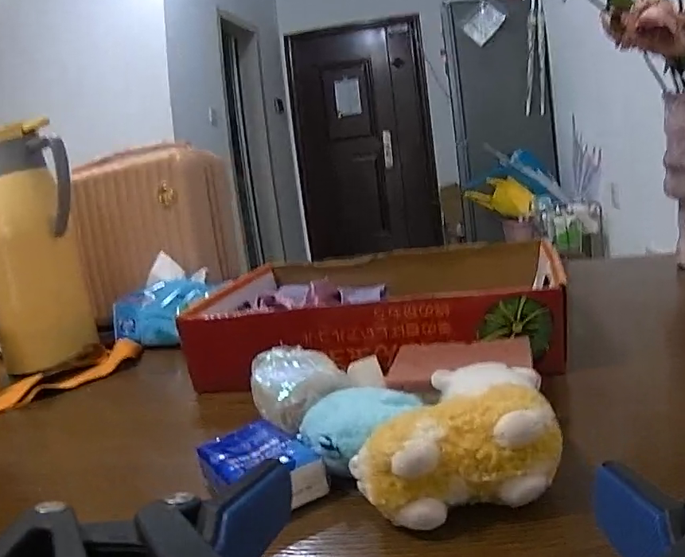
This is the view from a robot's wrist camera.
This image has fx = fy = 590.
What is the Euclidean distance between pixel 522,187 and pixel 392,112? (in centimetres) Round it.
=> 231 cm
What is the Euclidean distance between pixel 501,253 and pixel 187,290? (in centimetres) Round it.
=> 37 cm
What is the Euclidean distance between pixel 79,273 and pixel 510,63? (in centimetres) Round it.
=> 284 cm
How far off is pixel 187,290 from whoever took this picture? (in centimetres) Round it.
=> 69 cm
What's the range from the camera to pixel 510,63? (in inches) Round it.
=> 118 in
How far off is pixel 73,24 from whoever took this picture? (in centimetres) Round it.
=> 293 cm
